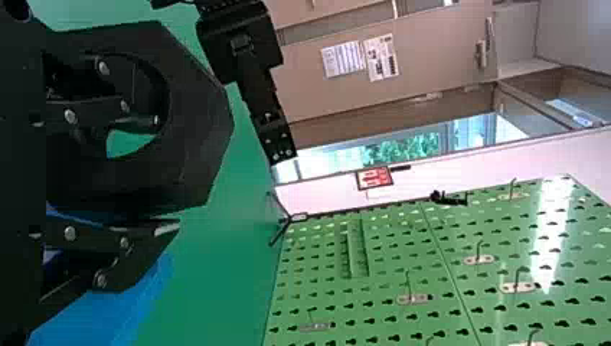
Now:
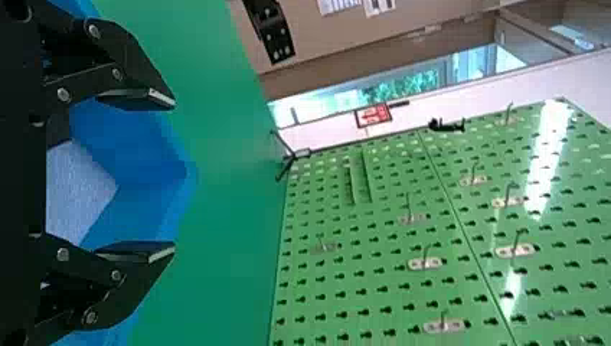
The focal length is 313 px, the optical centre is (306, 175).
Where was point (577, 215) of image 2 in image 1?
[595, 311]
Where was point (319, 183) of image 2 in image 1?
[314, 250]
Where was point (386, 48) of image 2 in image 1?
[389, 111]
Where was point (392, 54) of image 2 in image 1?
[395, 116]
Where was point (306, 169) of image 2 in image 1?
[302, 233]
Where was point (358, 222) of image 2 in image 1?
[353, 299]
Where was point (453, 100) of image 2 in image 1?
[454, 167]
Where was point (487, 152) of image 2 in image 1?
[491, 228]
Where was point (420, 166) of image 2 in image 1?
[421, 239]
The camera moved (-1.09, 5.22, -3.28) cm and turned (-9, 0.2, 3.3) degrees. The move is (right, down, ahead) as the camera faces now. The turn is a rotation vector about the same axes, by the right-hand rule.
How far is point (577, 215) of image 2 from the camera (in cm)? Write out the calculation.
Same point in image 1: (595, 311)
Lens distortion: small
Without the rotation = (595, 311) rotated by (9, -0.2, -3.3) degrees = (585, 240)
Disparity in y = 240 - 215 = 25 px
Pixels from centre = 240 - 175 = 65 px
Depth = (focal length * move down - pixels from centre * move ahead) / disparity = (313 * 5.22 - 65 * (-3.28)) / 25 = (1633.86 - (-213.2)) / 25 = 1847.06 / 25 = 73.9 cm
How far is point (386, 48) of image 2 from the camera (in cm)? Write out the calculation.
Same point in image 1: (389, 111)
Lens distortion: small
Without the rotation = (389, 111) rotated by (9, -0.2, -3.3) degrees = (386, 53)
Disparity in y = 53 - 48 = 5 px, too small to triangulate
Estimated depth ≈ 238.9 cm
